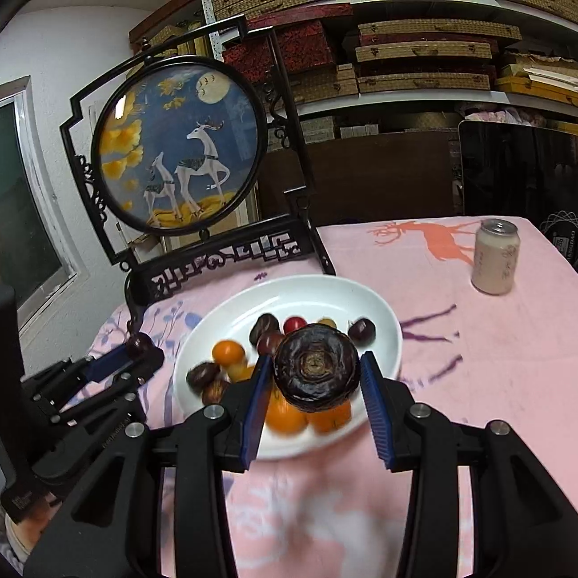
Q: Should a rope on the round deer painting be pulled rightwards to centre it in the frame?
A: yes
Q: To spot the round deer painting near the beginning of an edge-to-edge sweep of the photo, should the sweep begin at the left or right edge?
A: left
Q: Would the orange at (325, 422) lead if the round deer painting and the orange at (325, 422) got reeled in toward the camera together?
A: yes
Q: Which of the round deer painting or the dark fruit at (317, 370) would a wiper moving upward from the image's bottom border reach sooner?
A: the dark fruit
